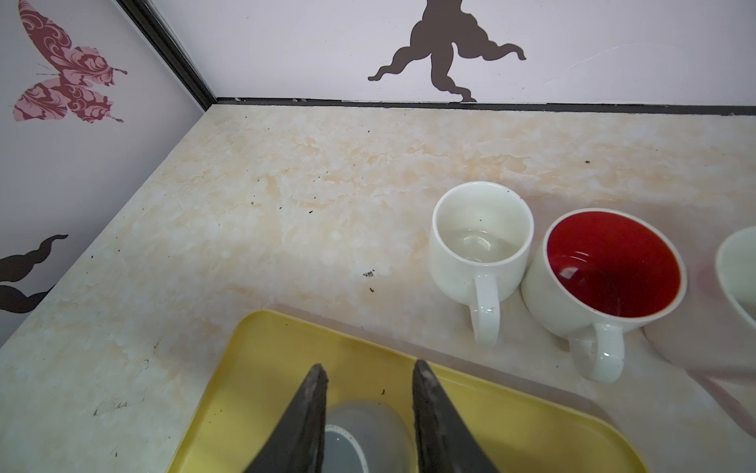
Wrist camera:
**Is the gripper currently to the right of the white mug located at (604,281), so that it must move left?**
no

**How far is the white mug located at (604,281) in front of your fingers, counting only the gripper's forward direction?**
~144 mm

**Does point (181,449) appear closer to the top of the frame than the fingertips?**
no

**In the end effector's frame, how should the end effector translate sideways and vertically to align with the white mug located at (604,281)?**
right: 224 mm, then down: 68 mm

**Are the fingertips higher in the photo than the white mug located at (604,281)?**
no

